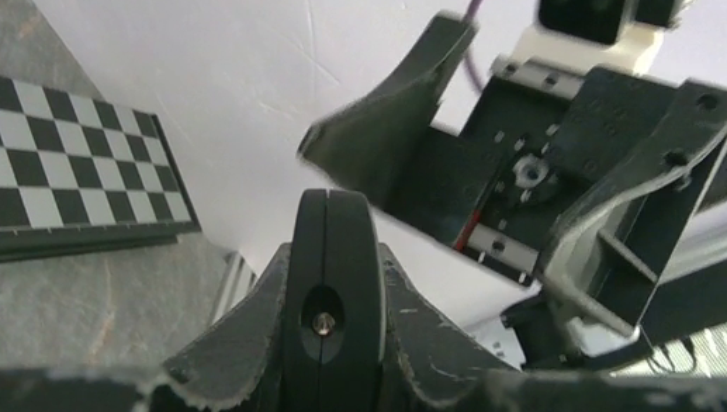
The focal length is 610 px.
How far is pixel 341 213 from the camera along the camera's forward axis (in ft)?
0.312

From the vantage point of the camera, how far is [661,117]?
249mm

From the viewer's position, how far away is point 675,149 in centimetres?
22.1

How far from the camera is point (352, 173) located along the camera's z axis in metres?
0.248

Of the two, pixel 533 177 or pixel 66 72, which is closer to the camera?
pixel 533 177

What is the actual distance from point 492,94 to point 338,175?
10.4 cm

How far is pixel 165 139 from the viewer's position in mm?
738

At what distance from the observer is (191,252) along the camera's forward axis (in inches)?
29.89

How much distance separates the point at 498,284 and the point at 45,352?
2.000 feet

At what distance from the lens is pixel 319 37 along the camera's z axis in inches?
28.62

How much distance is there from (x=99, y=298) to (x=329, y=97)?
14.28 inches

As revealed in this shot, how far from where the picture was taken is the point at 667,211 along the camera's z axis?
0.771ft

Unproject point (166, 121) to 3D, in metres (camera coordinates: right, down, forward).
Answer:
(-0.256, -0.110, 0.775)

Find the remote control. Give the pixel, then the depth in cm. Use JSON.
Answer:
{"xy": [335, 331], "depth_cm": 8.6}

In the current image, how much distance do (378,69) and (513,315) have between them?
0.332 metres

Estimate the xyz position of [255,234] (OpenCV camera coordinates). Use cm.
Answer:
(-15.4, 3.9, 85.9)

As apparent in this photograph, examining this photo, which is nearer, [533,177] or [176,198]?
[533,177]

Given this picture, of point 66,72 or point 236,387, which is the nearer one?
point 236,387
